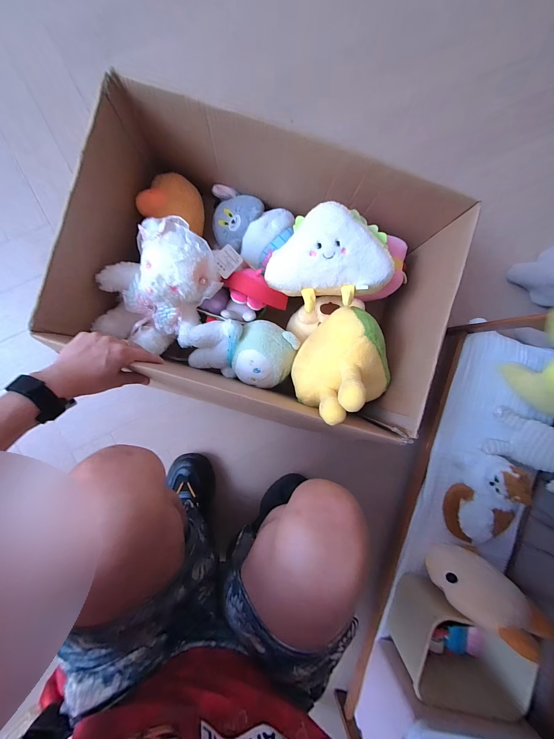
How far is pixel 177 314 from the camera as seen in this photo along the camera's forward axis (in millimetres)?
494

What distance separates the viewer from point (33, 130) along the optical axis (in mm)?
626

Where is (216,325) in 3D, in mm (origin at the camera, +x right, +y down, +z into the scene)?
(-117, -84, 510)

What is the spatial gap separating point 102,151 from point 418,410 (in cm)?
65.3

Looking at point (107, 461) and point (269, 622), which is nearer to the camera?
point (107, 461)

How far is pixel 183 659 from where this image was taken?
32.0 centimetres

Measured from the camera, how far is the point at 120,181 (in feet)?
1.564

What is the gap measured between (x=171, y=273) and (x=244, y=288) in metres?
0.129

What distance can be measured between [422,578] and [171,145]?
1.051m

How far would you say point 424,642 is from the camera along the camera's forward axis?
53.7cm

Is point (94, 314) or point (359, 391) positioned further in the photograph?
point (94, 314)

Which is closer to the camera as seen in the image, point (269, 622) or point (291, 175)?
point (269, 622)

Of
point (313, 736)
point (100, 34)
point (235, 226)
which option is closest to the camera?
point (313, 736)

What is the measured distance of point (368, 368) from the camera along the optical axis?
44.4 centimetres

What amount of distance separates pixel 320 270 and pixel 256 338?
0.539 feet

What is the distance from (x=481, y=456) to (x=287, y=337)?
0.571m

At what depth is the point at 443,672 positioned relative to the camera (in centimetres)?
64.9

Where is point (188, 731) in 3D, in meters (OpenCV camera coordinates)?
(-0.069, 0.283, 0.208)

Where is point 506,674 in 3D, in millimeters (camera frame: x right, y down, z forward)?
(495, 658, 573)

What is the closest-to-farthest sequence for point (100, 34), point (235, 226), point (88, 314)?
point (88, 314) → point (235, 226) → point (100, 34)

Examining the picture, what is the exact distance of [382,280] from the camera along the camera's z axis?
0.450 m

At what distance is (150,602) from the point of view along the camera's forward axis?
278mm

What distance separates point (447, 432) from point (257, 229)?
0.643 meters
